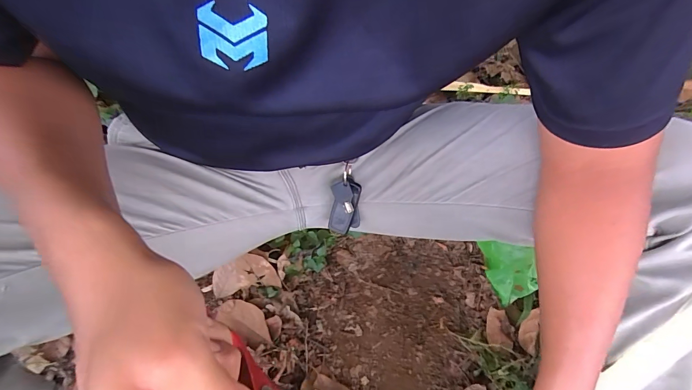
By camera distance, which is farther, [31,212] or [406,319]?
[406,319]

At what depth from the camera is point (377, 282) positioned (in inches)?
25.59

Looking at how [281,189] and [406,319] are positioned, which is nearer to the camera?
[281,189]

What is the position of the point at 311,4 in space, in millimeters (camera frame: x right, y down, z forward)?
(-20, -113, 207)

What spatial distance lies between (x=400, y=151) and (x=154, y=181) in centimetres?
27.6

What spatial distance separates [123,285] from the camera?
0.166m

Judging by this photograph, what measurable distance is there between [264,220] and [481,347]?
397mm

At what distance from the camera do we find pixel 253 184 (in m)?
0.418

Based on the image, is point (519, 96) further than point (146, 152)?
Yes

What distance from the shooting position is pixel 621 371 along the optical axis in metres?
0.353

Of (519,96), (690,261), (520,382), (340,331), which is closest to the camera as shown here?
(690,261)

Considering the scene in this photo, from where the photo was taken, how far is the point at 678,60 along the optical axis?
0.230 m

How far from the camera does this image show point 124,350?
151 mm

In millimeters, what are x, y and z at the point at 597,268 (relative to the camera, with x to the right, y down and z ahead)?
(215, 63, 298)

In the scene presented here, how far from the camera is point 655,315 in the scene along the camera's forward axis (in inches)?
13.98

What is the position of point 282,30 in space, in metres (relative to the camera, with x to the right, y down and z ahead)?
(-0.038, -0.100, 0.212)

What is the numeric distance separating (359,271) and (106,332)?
1.722 ft

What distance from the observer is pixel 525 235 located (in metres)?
0.402

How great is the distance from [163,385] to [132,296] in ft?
0.142

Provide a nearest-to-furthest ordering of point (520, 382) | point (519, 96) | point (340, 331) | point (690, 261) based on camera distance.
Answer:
point (690, 261) → point (520, 382) → point (340, 331) → point (519, 96)

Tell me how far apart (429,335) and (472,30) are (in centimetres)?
51.8

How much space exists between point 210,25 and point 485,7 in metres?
0.162

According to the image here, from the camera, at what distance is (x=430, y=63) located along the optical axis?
244 millimetres
